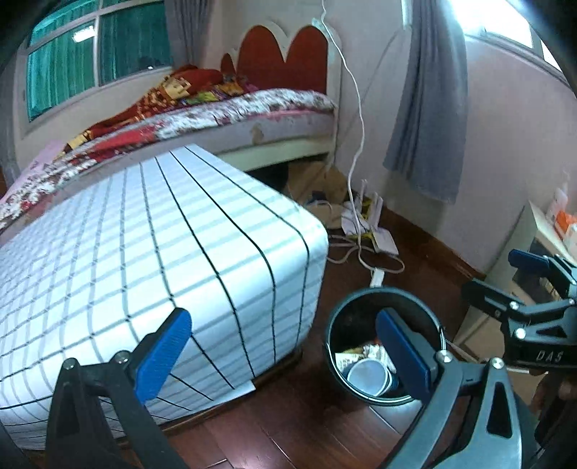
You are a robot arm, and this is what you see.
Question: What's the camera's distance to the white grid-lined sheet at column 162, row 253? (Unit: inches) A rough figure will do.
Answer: Around 8 inches.

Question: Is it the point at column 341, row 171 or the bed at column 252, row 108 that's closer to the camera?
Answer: The bed at column 252, row 108.

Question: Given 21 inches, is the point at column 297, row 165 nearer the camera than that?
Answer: No.

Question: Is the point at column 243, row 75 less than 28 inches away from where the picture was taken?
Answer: No.

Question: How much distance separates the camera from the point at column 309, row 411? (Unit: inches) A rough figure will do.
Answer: Around 16 inches.

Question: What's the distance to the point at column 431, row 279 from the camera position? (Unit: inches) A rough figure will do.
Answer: Around 28 inches.

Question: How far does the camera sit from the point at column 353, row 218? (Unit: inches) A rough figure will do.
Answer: Around 38 inches.

